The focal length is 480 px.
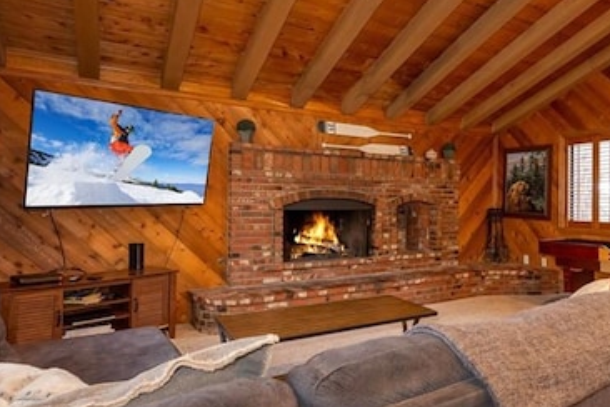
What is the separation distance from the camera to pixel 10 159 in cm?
444

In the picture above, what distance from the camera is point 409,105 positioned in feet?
17.9

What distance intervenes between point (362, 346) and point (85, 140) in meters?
3.62

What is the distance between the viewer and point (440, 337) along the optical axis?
121 cm

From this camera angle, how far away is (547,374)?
112 centimetres

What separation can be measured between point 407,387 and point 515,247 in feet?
18.8

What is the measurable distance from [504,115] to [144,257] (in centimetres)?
464

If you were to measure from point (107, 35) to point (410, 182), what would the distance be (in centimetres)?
346

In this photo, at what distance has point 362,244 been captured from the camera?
576 centimetres

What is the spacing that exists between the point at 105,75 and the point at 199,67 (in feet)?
2.57

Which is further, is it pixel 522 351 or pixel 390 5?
pixel 390 5

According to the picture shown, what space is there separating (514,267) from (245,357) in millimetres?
5319

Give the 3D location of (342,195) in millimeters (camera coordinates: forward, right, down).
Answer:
(5513, 465, -88)

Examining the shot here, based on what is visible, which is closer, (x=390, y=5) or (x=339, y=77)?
(x=390, y=5)

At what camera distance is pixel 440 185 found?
19.6 feet

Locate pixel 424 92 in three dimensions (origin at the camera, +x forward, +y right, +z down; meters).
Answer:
(5.15, 1.34, -1.23)

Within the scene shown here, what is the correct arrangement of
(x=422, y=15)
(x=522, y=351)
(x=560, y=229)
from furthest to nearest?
(x=560, y=229) → (x=422, y=15) → (x=522, y=351)

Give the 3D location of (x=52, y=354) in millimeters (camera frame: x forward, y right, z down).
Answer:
(2581, -1173, 723)

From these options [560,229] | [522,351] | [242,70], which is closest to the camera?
[522,351]

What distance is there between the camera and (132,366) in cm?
239

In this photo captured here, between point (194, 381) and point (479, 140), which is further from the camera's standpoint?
point (479, 140)

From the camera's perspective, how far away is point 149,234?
15.8ft

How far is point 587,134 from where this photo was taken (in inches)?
206
